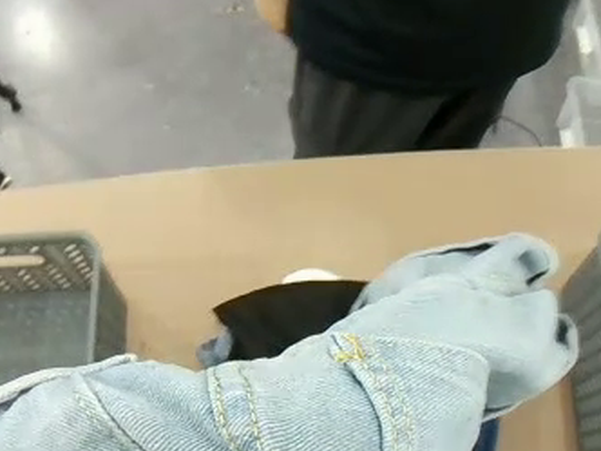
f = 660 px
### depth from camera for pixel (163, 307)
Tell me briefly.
24.9 in, roughly.

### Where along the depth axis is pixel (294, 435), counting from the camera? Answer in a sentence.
It's 5.1 in away.

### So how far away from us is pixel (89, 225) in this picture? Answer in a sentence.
Pixel (89, 225) sits about 26.4 in away.

